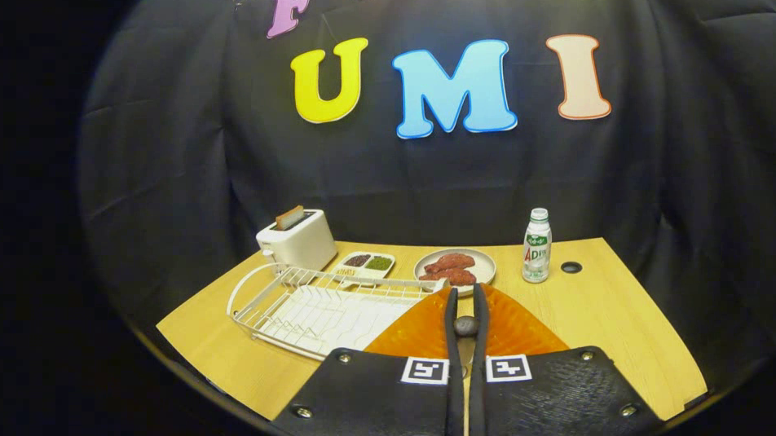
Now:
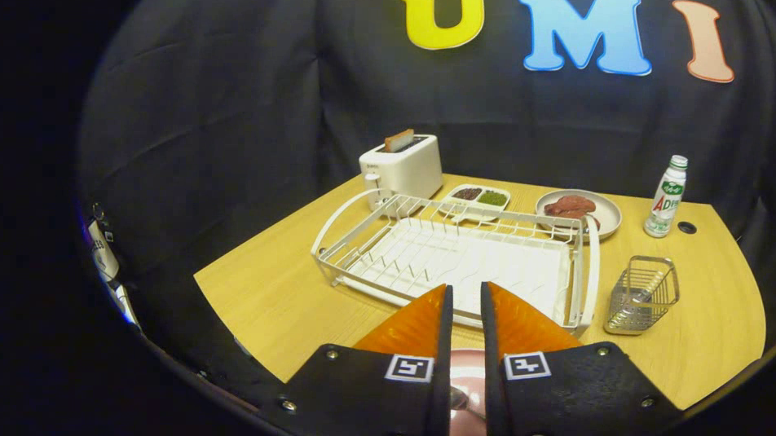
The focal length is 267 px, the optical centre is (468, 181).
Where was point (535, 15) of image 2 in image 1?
[406, 80]
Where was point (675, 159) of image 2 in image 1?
[534, 213]
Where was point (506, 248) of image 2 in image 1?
[382, 307]
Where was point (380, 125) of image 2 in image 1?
[279, 198]
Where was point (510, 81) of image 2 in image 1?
[387, 150]
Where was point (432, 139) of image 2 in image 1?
[319, 214]
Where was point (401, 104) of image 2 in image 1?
[294, 177]
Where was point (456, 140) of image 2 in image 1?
[345, 211]
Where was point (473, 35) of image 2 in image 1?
[351, 107]
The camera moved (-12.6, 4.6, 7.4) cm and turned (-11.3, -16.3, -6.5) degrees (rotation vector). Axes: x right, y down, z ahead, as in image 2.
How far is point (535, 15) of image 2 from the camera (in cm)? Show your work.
Same point in image 1: (406, 80)
Lens distortion: too large to triangulate
Depth ≈ 58.2 cm
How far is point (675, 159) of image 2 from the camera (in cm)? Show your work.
Same point in image 1: (534, 213)
Lens distortion: too large to triangulate
Depth ≈ 40.8 cm
